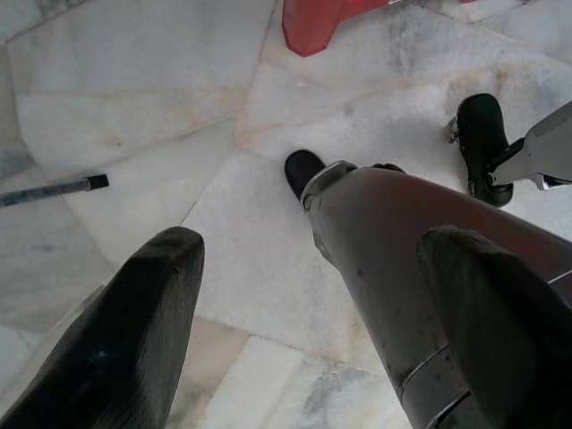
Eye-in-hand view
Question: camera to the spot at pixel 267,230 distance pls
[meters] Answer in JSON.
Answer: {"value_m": 0.631}

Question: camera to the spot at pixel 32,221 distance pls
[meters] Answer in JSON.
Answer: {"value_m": 0.626}

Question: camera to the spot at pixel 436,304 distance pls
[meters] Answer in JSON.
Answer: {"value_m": 0.116}

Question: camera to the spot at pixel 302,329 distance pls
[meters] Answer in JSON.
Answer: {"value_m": 0.663}

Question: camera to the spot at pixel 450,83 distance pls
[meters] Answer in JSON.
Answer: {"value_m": 0.596}

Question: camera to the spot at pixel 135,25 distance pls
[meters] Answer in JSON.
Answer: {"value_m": 0.574}

